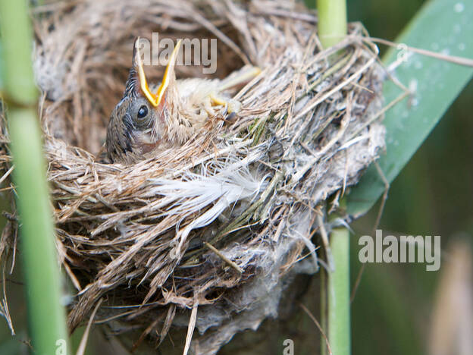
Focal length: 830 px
Please report the distance between the lens and the white feather in nest seen at x=208, y=196.
about 7 inches
i need the depth for the bird nest seen at x=211, y=183
about 7 inches
What's the depth to the spot at pixel x=298, y=120?
about 8 inches
Quick check: how far is the white feather in nest seen at x=208, y=196 from the spot at pixel x=298, y=120?
about 1 inch
